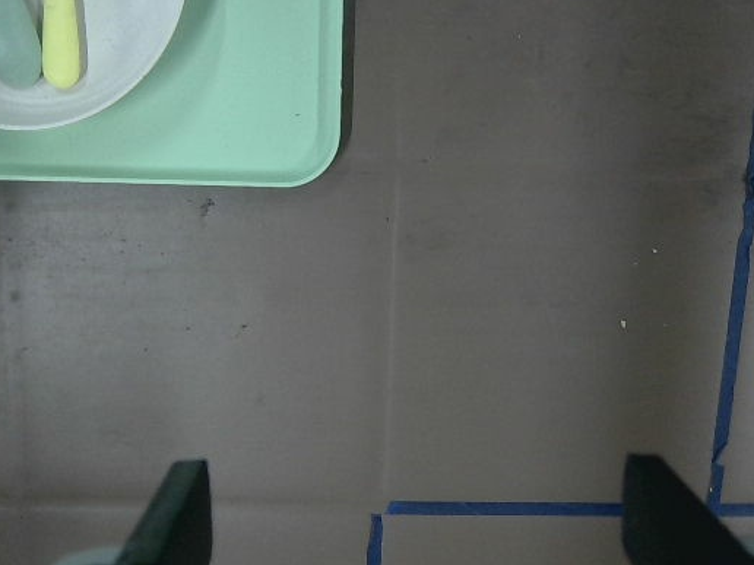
Please state the horizontal and vertical adjustment that aligns the gripper's axis with the fork @ x=59, y=28. Report lengths in cm. No need to be exact. Answer: left by 20 cm; up by 15 cm
I need the approach-axis distance from the fingertips to the fork @ x=59, y=28. Report lengths in cm. No need to be exact. Answer: ~26 cm
